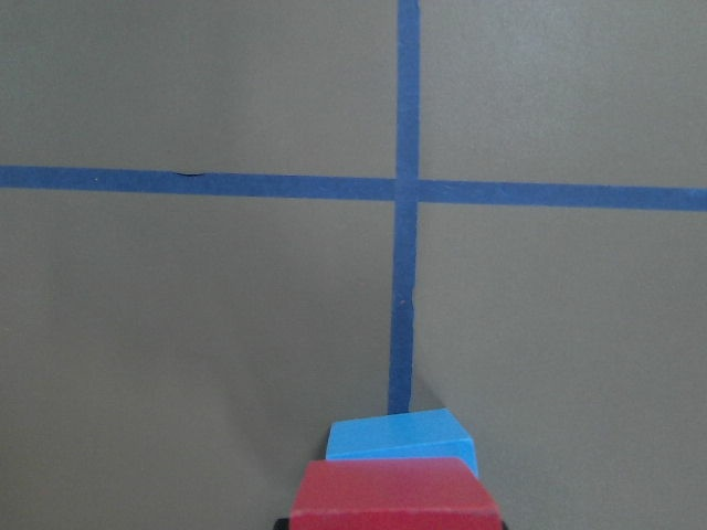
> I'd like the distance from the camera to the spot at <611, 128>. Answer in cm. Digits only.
22.2
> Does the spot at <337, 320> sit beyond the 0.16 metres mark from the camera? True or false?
True.
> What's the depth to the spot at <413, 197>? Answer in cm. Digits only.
22.3
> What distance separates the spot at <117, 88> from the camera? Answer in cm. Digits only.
22.7
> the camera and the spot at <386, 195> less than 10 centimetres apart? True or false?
False.
